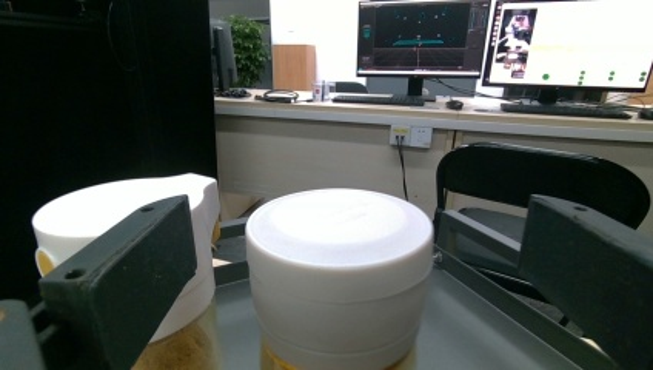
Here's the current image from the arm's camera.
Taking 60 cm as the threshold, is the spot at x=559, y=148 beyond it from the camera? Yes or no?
Yes

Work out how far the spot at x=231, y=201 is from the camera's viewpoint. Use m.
~1.821 m

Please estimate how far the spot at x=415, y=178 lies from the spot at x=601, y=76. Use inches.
~34.2 in

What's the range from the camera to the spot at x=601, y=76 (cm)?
~139.1 cm

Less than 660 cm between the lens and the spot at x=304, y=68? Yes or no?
Yes

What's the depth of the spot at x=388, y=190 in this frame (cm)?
~157.4 cm

